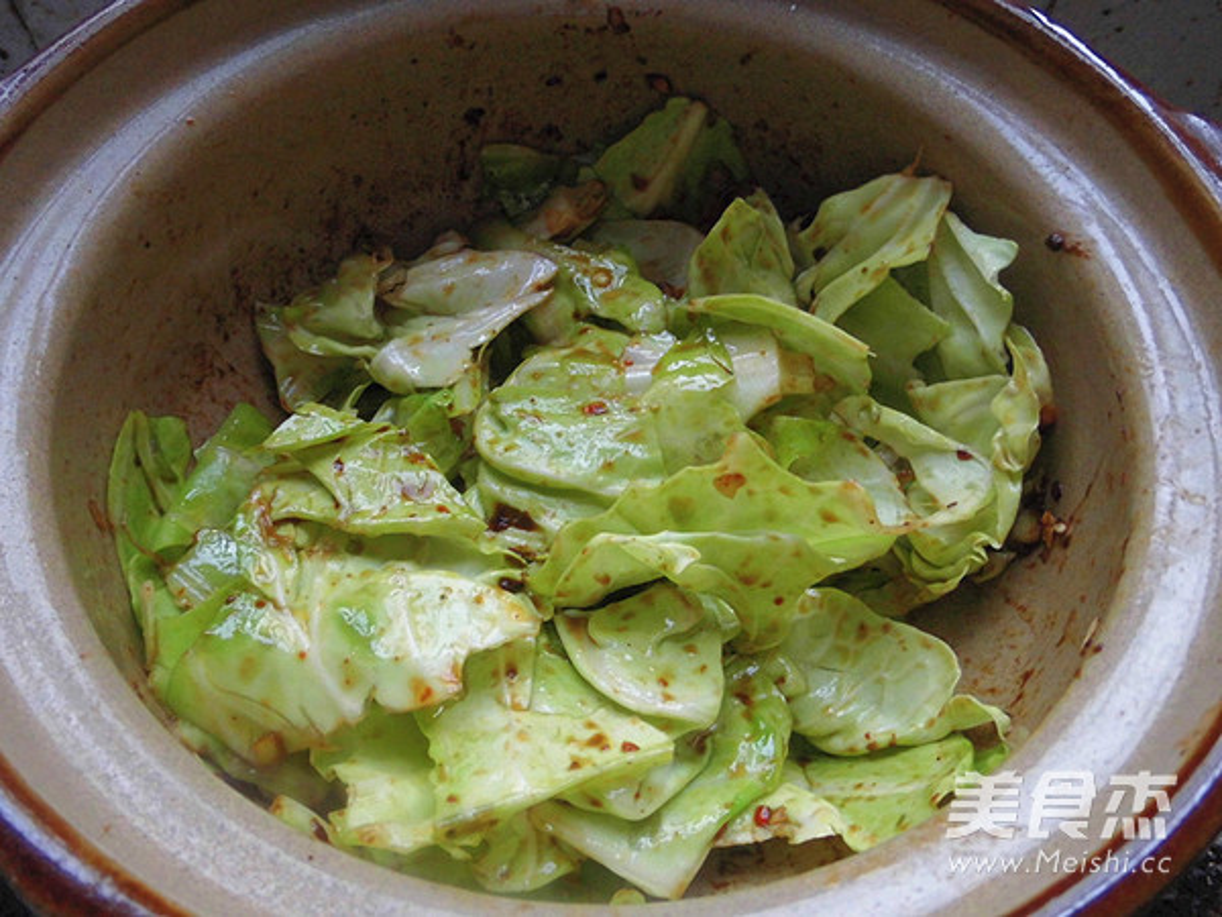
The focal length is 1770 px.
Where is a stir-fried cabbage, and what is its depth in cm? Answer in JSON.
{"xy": [597, 522], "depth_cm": 32.4}
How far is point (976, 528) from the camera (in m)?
0.345
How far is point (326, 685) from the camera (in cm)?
30.7
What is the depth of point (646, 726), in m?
0.309
